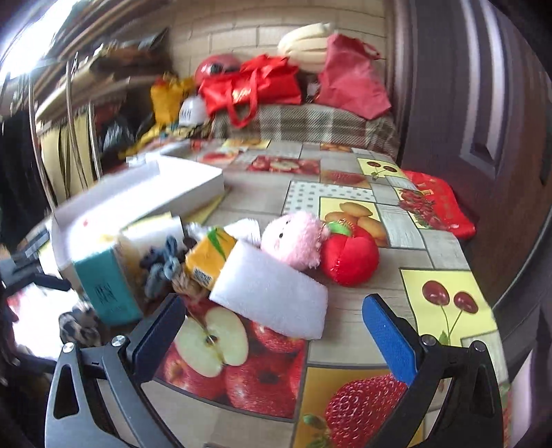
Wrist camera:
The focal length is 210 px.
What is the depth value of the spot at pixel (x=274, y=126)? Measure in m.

0.737 metres

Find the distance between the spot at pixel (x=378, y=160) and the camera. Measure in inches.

20.7 inches

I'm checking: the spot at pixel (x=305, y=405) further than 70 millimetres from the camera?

Yes

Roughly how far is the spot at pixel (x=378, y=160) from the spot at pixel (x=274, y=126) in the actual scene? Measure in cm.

41.4 centimetres

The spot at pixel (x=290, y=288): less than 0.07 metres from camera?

No

